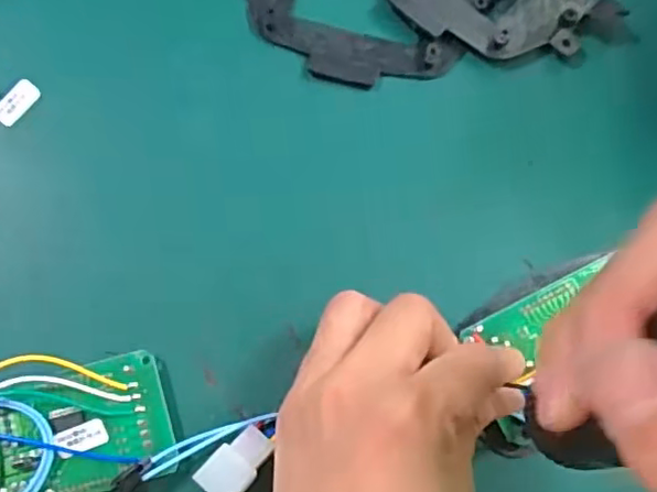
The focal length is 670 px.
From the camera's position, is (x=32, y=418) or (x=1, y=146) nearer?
(x=32, y=418)

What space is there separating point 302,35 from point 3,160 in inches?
5.29

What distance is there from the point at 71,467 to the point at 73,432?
14 mm

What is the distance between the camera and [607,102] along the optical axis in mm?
310

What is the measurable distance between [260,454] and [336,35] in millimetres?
176

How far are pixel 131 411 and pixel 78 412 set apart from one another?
0.02 metres

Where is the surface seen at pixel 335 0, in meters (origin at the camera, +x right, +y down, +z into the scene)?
(0.001, -0.099, 0.301)

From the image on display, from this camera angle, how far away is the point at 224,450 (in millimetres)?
239

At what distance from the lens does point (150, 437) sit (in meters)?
0.25

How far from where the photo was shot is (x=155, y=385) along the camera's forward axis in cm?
25.2

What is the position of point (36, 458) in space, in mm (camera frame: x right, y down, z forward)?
(-111, 81, 238)

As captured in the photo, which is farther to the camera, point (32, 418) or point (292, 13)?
point (292, 13)

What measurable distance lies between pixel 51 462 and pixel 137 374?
0.152 ft

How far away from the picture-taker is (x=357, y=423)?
198mm

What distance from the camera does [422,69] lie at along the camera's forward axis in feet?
0.97

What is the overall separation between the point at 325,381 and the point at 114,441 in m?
0.09

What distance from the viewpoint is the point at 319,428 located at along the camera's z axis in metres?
0.21

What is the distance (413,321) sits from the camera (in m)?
0.23

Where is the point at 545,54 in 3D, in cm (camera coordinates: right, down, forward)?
(8.8, -7.6, 30.0)

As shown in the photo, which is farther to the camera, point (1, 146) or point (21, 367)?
point (1, 146)

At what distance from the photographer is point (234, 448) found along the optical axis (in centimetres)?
24.0
